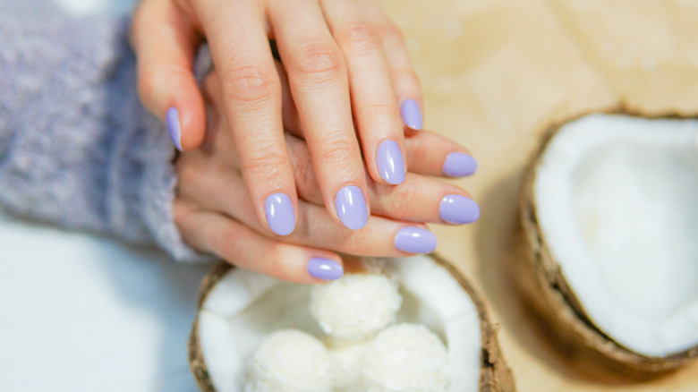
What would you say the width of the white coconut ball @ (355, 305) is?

31mm

